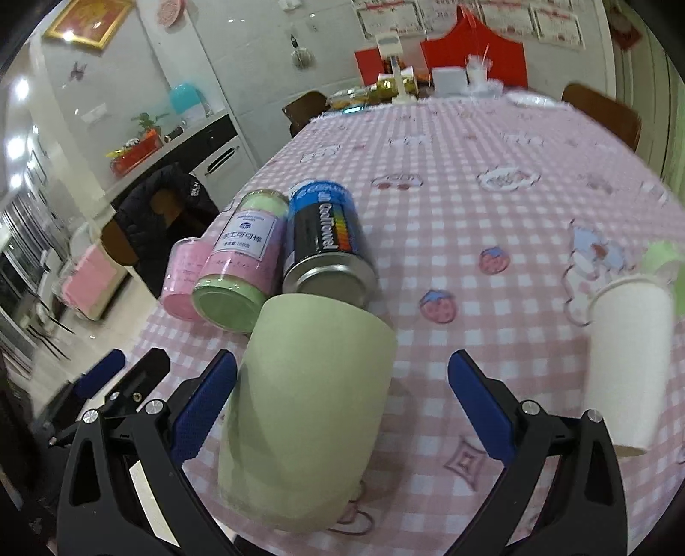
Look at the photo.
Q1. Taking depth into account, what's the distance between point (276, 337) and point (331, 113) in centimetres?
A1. 79.7 centimeters

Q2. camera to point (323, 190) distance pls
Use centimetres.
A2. 21.9 centimeters

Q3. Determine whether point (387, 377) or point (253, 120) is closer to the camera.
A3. point (387, 377)

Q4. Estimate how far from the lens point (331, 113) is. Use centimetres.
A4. 70.1 centimeters

